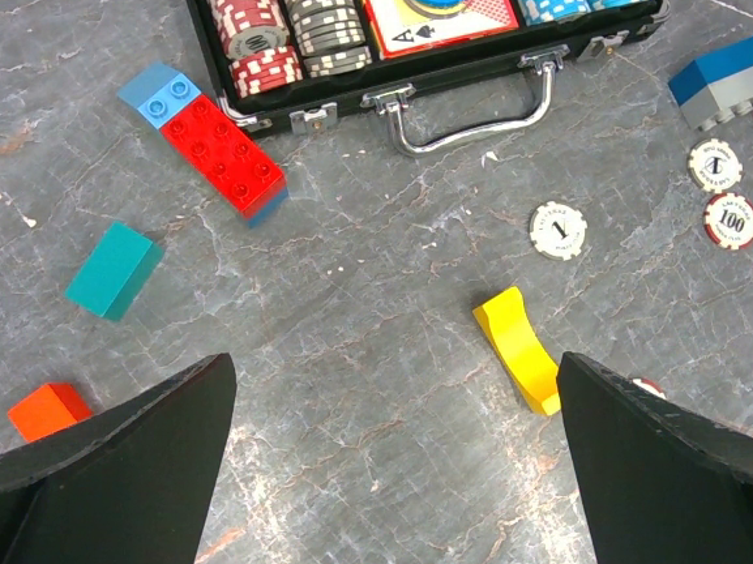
**Figure out whether the teal block seen at <119, 266> or the blue block seen at <714, 65> is nearer the camera.**
In the comparison between the blue block seen at <714, 65> and the teal block seen at <119, 266>, the closer to the camera is the teal block.

**What is the maximum extent of the teal block seen at <119, 266>, in centimeters?**
The maximum extent of the teal block seen at <119, 266> is roughly 4.9 centimetres.

**From the camera, how far is the yellow block seen at <503, 320>, in centimeters?**
The camera's distance to the yellow block seen at <503, 320> comes out to 34.0 centimetres.

